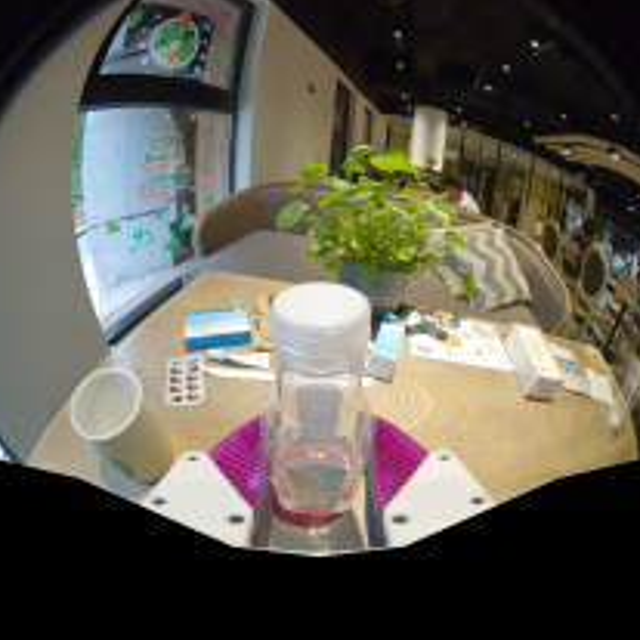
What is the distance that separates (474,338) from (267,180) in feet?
5.938

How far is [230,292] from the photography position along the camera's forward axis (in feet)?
1.771

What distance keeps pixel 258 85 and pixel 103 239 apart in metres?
1.332

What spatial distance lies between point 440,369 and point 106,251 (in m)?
1.173

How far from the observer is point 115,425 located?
209 mm

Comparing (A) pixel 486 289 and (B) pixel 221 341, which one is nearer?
(B) pixel 221 341

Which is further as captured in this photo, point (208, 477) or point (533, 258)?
point (533, 258)

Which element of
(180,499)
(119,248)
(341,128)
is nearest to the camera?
(180,499)

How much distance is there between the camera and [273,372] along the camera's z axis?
0.361m

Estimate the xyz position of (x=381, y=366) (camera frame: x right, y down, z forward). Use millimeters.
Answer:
(83, 63, 355)

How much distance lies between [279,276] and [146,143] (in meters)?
0.874

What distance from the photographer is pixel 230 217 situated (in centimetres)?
121.9

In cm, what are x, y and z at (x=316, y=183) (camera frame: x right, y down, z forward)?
(-1.6, -75.0, 136.2)

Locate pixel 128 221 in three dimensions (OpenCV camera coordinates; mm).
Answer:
(-813, -412, 870)

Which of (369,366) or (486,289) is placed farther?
(486,289)

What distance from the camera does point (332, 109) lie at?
260.5cm

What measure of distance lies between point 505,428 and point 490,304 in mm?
908

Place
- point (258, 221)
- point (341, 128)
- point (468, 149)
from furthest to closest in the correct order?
1. point (468, 149)
2. point (341, 128)
3. point (258, 221)

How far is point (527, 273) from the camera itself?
3.522ft

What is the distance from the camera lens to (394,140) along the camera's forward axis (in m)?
4.736

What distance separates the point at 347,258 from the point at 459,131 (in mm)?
5975

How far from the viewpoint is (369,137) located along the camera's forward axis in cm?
465.0

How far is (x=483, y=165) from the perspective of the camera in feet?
13.896
